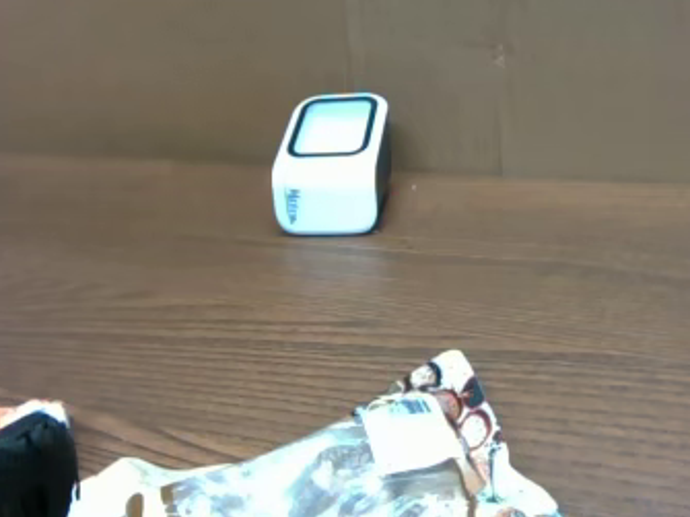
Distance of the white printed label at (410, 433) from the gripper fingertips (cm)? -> I'd put it at 22.6 cm.
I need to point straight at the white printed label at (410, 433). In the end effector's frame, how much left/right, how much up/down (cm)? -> The gripper should go 0.5 cm to the right and 15.3 cm down.
